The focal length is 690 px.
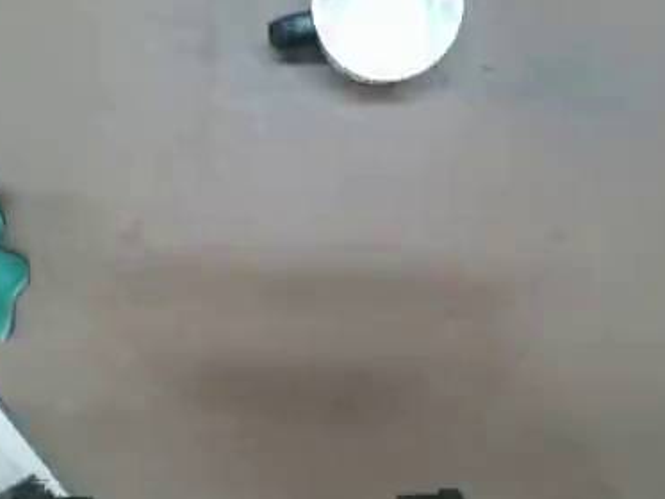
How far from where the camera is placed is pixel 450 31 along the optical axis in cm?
46.4

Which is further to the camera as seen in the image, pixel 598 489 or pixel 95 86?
pixel 598 489

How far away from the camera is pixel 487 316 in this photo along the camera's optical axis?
1.870 feet

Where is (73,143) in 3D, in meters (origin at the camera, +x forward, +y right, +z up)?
(0.530, -0.201, 0.082)

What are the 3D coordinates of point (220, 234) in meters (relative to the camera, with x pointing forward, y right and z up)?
(0.547, -0.090, 0.012)

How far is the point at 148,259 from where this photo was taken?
0.547 m

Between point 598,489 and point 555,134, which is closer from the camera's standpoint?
point 555,134

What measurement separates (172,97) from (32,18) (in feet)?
0.387

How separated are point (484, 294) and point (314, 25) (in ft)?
0.820

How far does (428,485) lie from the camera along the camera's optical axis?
0.590m

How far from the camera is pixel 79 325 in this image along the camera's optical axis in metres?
0.552

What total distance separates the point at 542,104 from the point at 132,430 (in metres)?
0.424

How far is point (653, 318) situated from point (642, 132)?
0.151 meters

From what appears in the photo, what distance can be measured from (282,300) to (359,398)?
0.106 meters

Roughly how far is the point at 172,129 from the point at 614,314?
386 mm

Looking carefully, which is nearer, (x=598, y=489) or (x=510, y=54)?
(x=510, y=54)

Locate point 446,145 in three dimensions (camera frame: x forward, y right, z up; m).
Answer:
(0.546, 0.088, 0.080)

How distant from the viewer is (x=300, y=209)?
1.797 feet

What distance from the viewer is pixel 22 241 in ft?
1.768

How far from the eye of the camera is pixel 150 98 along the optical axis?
20.78 inches

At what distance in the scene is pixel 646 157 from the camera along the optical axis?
55.7cm
